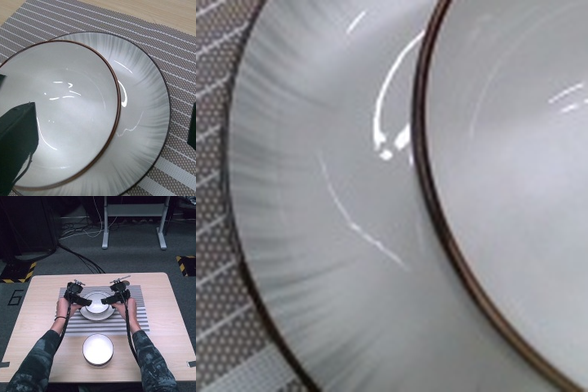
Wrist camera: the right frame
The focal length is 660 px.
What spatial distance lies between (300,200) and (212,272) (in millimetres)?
34

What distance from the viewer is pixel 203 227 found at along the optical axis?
18.7cm

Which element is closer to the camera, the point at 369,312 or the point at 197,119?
the point at 369,312

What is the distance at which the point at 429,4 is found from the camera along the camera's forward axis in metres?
0.199

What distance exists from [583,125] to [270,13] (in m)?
0.095

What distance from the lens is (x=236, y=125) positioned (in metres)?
0.163

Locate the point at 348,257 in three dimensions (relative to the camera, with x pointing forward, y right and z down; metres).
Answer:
(0.176, -0.012, 0.016)

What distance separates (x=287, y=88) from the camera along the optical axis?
0.179 metres

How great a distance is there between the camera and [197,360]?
17.6 cm

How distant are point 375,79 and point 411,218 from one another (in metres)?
0.043

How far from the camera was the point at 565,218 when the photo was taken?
0.604 feet

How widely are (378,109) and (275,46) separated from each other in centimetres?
3.5

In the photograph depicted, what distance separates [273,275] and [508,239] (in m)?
0.065

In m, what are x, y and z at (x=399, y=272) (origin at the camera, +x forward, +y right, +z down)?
(0.177, 0.002, 0.020)

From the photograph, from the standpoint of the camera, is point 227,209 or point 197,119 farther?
point 197,119

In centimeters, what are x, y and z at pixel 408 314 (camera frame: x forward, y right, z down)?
(17.3, 0.4, 3.1)

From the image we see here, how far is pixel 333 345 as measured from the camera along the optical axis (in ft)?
0.516

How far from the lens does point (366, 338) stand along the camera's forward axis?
0.166 metres

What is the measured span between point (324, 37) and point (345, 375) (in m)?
0.094

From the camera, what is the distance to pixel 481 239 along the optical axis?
0.588ft
